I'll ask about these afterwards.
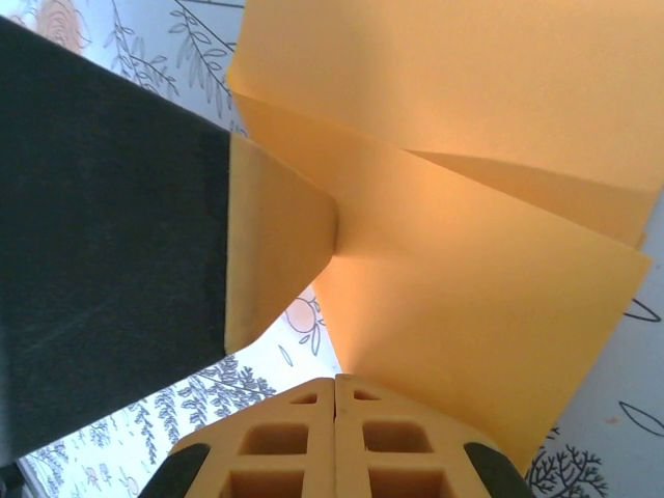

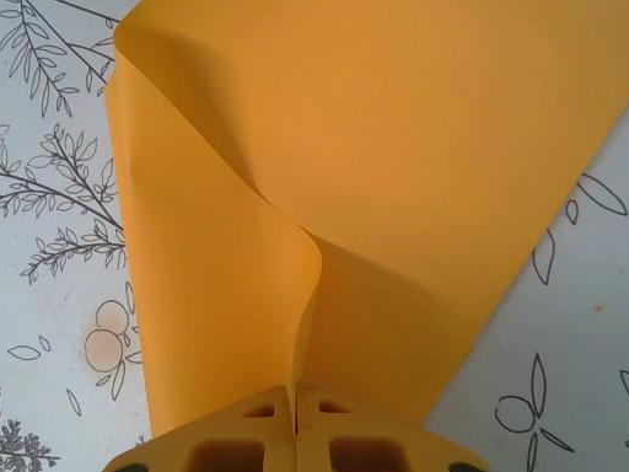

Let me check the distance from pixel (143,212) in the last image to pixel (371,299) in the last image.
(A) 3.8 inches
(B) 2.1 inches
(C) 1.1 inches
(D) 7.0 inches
B

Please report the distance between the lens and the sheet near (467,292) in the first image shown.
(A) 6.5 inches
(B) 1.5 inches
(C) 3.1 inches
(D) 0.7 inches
C

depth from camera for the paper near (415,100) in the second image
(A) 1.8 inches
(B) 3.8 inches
B

